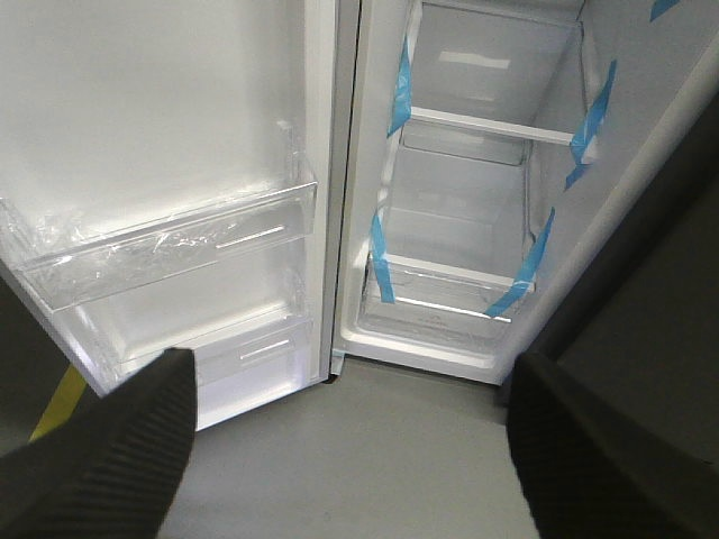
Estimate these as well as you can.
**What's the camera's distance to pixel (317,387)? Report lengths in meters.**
1.200 meters.

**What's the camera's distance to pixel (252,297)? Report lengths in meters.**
0.787 meters.

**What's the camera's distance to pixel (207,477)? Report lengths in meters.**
1.081 meters.

